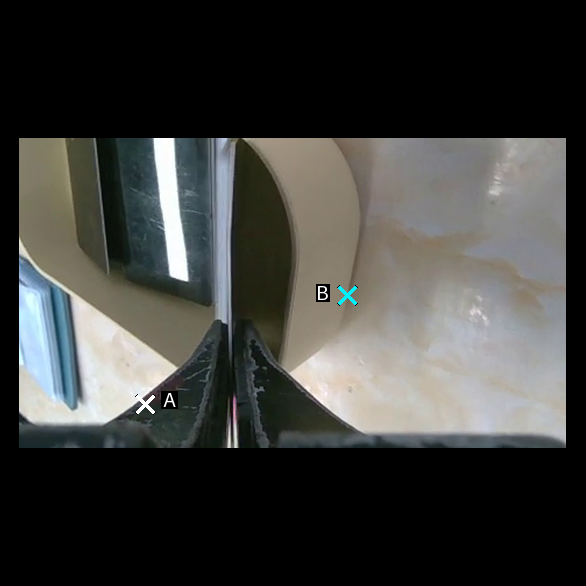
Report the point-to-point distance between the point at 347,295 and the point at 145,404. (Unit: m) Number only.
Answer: 0.114
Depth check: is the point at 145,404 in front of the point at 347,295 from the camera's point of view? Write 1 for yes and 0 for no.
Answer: 1
